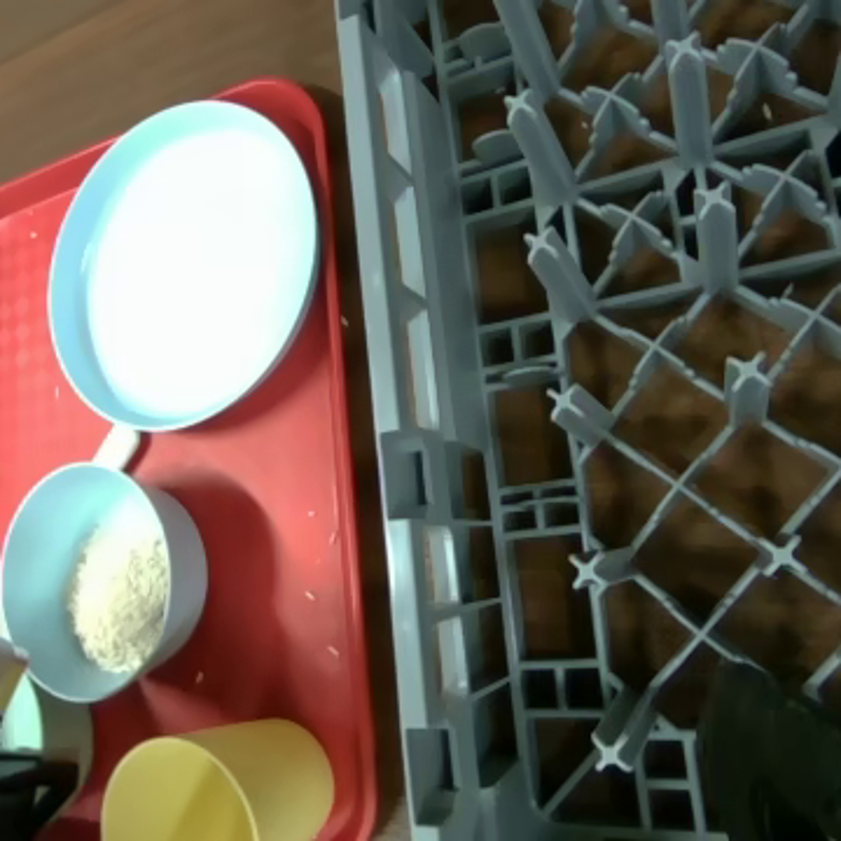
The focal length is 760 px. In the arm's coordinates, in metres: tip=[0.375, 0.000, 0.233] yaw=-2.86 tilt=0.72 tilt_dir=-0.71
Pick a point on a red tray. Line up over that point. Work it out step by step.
Red tray: at (253, 468)
Spot straight below the gripper: (597, 591)
Gap right in the image ≈ -0.172 m
Gap up in the image ≈ 0.056 m
Image right, in the arm's axes = (cos(yaw), sin(yaw)) = (cos(-2.86), sin(-2.86)) = (-0.961, -0.278)
Image up, in the arm's axes = (-sin(yaw), cos(yaw)) = (0.278, -0.961)
Move = gap right · image right + gap up · image up = -0.172 · (-0.961, -0.278) + 0.056 · (0.278, -0.961) = (0.181, -0.006) m
Target = tip + move = (0.375, 0.000) + (0.181, -0.006) = (0.556, -0.006) m
Distance to move = √(0.181² + (-0.006)²) = 0.181 m
Already lined up (within 0.02 m)? 0.181 ≥ 0.02, so no
